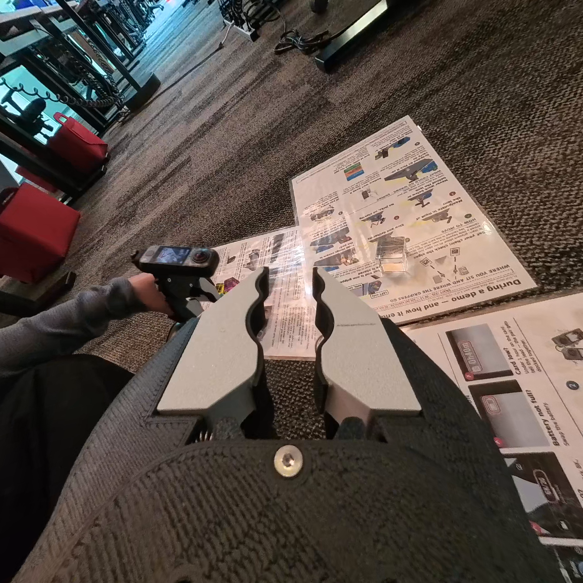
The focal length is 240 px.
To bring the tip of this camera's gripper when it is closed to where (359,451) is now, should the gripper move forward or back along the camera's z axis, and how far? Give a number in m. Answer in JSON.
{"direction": "back", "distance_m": 0.102}

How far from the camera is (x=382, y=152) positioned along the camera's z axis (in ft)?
1.66

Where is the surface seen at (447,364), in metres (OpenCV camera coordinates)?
(0.191, 0.089, 0.299)

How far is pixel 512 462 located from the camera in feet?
0.79

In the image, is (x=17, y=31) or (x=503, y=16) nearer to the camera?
(x=503, y=16)

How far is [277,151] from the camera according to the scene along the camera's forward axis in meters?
0.71

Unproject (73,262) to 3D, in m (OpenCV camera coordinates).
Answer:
(-1.047, -0.138, 1.176)

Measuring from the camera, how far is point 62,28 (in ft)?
6.86

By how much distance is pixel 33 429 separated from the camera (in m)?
0.27

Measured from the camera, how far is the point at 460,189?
38.9 centimetres

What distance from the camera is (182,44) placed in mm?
2404

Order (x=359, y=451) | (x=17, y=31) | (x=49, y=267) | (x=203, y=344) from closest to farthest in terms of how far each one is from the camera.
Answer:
1. (x=359, y=451)
2. (x=203, y=344)
3. (x=49, y=267)
4. (x=17, y=31)

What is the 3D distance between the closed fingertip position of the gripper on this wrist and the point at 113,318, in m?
0.37

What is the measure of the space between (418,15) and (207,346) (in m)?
1.02

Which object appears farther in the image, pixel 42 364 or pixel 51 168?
pixel 51 168

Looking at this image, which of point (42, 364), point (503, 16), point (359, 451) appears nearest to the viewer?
point (359, 451)

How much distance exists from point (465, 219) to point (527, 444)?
0.29 metres

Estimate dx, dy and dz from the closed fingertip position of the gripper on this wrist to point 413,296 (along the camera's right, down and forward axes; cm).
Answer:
(17.7, 2.1, 20.0)

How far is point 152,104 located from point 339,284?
8.317 ft

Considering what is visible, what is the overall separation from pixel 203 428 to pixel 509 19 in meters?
0.86

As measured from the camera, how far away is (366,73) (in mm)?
656

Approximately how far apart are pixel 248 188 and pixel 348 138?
29.4 cm

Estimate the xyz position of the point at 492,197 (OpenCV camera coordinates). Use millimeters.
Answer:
(297, -138, 360)

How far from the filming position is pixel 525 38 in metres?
0.45

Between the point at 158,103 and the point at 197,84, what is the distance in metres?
0.54

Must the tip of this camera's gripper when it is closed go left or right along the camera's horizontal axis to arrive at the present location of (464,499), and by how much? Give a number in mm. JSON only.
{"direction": "right", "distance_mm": 32}
